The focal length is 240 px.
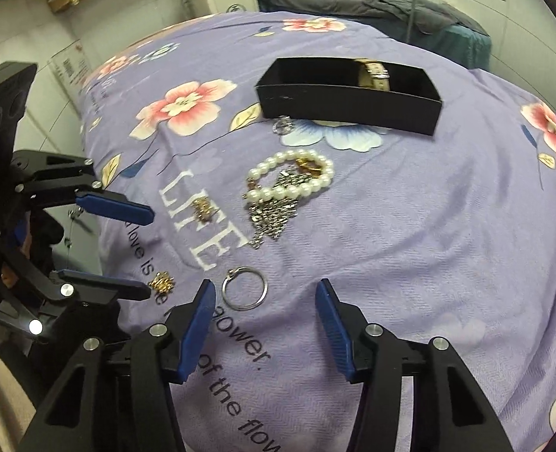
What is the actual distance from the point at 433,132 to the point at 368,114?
0.074m

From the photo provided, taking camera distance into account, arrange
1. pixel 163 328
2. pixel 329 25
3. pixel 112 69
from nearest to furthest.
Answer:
pixel 163 328
pixel 329 25
pixel 112 69

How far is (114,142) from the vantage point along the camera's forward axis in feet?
0.871

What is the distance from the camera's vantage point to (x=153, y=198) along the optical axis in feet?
0.648

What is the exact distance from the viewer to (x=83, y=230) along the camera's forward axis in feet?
2.593

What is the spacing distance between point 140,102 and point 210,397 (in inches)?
16.86

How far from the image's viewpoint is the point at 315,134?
22.1 cm

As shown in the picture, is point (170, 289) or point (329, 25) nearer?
point (170, 289)

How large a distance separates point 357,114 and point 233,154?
0.432 ft

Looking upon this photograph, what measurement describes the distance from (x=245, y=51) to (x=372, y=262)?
1.485 ft

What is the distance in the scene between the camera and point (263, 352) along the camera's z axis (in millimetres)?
120

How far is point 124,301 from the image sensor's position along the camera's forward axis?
6.08 inches

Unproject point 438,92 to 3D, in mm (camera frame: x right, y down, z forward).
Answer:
(168, -136, 176)

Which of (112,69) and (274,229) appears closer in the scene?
(274,229)

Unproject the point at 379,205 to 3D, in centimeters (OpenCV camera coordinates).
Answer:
(7.3, -1.4, 16.1)

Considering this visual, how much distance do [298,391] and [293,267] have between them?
0.075 meters

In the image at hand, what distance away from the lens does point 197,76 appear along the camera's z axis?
0.337 meters

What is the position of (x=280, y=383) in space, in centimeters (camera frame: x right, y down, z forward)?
(0.3, 8.4, 10.8)

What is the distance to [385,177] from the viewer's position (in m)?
0.176

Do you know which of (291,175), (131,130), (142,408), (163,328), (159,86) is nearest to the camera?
(142,408)

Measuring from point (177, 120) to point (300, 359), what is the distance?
0.951ft

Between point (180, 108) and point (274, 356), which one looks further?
point (180, 108)

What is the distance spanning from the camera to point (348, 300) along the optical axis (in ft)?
0.420
